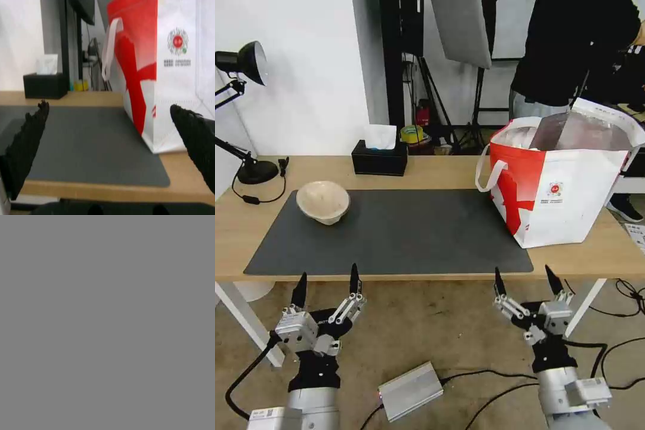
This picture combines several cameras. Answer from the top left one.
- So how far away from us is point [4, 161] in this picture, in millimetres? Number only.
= 65
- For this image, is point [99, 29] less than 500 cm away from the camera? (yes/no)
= Yes
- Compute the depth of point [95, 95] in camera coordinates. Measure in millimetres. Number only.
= 813
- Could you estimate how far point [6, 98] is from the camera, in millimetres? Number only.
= 736
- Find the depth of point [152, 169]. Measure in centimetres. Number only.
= 31.0
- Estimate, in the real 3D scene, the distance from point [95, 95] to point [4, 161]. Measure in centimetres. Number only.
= 75.2
